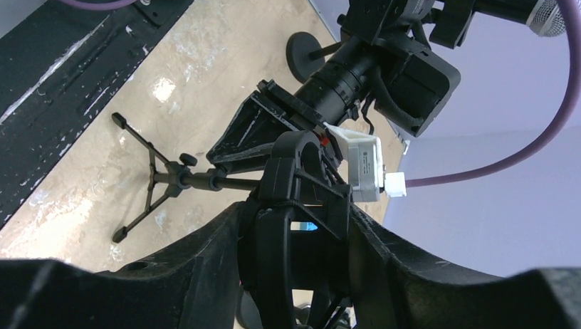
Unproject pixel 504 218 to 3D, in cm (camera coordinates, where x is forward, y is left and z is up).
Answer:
(71.7, -50.9, -12.9)

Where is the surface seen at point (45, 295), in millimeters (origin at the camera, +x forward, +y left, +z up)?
(37, 30, -16)

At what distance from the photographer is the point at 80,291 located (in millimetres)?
42

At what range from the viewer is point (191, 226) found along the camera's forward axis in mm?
471

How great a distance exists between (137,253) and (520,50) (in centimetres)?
81.3

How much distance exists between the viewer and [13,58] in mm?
332

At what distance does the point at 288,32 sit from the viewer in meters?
0.639

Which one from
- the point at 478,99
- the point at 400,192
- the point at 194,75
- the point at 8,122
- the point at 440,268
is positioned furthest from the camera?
the point at 478,99

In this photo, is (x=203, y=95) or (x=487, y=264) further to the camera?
(x=487, y=264)

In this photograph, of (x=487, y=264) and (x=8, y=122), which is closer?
(x=8, y=122)

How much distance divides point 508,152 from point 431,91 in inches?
27.48

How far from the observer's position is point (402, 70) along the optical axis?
287 millimetres

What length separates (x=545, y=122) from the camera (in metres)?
0.769

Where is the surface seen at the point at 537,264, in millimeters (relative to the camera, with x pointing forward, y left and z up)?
(628, -518, -210)

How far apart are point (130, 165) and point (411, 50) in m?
0.367

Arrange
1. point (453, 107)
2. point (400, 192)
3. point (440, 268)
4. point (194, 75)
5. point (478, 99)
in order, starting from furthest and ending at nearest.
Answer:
point (453, 107)
point (478, 99)
point (194, 75)
point (400, 192)
point (440, 268)

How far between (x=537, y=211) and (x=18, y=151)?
0.933 m

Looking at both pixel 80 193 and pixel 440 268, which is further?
pixel 80 193

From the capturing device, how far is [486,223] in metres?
0.735

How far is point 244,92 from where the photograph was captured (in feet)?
1.816

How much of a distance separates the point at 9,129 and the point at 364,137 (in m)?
0.366

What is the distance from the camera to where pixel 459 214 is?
78.7 cm

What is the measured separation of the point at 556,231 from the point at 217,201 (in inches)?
27.82
